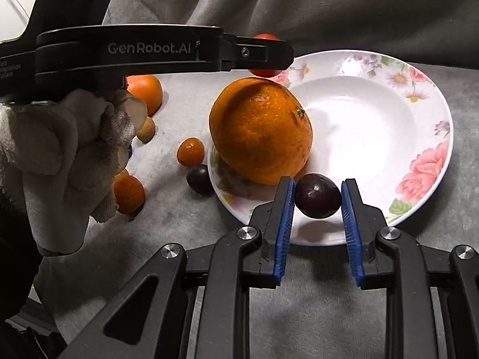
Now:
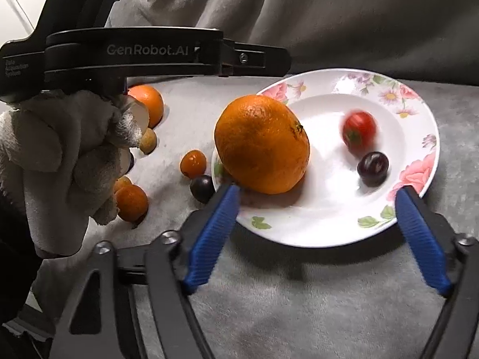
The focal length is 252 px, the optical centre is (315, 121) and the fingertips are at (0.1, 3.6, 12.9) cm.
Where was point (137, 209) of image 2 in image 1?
[134, 201]
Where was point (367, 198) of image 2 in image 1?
[375, 189]
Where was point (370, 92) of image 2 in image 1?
[378, 75]
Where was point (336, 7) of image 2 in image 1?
out of view
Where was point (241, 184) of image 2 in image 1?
[238, 174]
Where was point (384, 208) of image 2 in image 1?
[393, 201]
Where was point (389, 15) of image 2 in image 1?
out of view
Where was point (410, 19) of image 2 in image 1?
out of view
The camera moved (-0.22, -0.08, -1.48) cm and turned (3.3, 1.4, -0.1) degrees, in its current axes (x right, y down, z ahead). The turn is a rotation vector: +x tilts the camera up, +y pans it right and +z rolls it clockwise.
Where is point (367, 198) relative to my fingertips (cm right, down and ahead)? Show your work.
Match in image 1: (375, 189)
Lens distortion: small
Without the rotation = (375, 189) rotated by (-3.3, -1.4, 0.1) degrees = (369, 205)
Shift in y = 205 − 198 = 7 px, too small to triangulate
Depth ≈ 16.4 cm
Right of the camera ≈ 3.6 cm
Down from the camera ≈ 5.2 cm
Offset = (right, down, depth) − fingertips = (3.6, 5.2, 16.4) − (0.1, 3.6, 12.9) = (3.5, 1.6, 3.5) cm
Would closing now pinch that exact spot? no
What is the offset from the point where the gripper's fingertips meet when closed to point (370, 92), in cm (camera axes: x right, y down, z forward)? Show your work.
Match in image 1: (378, 75)
Lens distortion: small
Without the rotation = (378, 75) rotated by (-3.3, -1.4, 0.1) degrees = (371, 90)
Shift in y = 90 − 92 = -2 px, too small to triangulate
Depth ≈ 23.4 cm
Right of the camera ≈ 5.3 cm
Down from the camera ≈ -2.8 cm
Offset = (right, down, depth) − fingertips = (5.3, -2.8, 23.4) − (0.1, 3.6, 12.9) = (5.2, -6.4, 10.5) cm
Would closing now pinch that exact spot? no
